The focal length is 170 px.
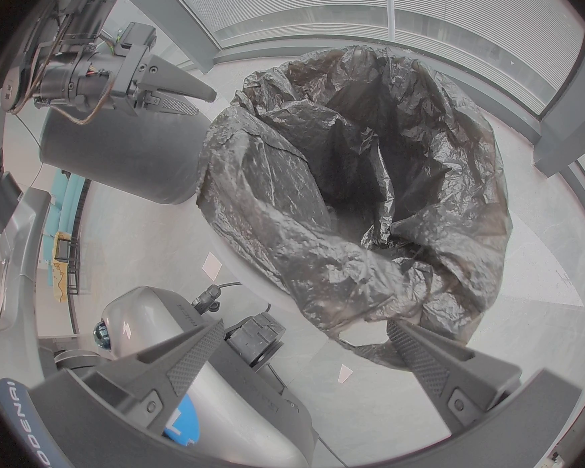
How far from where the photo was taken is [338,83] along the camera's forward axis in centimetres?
15.7

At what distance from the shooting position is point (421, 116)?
138mm

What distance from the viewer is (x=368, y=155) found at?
0.747 feet

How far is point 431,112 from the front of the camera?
12.5cm
